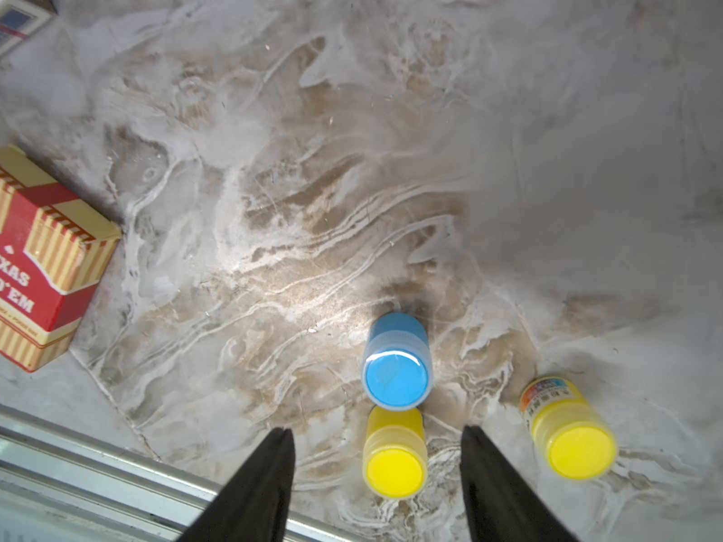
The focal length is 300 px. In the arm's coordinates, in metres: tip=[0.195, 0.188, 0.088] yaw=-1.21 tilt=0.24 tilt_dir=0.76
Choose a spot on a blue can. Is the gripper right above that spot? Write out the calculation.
Blue can: pixel (396, 375)
Spot straight below the gripper: (389, 363)
Gap right in the image ≈ 0.003 m
Gap up in the image ≈ -0.006 m
Image right, in the arm's axes = (cos(yaw), sin(yaw)) = (cos(-1.21), sin(-1.21)) = (0.353, -0.936)
Image up, in the arm's axes = (-sin(yaw), cos(yaw)) = (0.936, 0.353)
Move = gap right × image right + gap up × image up = 0.003 × (0.353, -0.936) + (-0.006) × (0.936, 0.353) = (-0.005, -0.005) m
New position = tip + move = (0.195, 0.188) + (-0.005, -0.005) = (0.190, 0.183) m
Distance to move = √((-0.005)² + (-0.005)²) = 0.007 m
Lined up (within 0.02 m)? 0.007 < 0.02, so yes
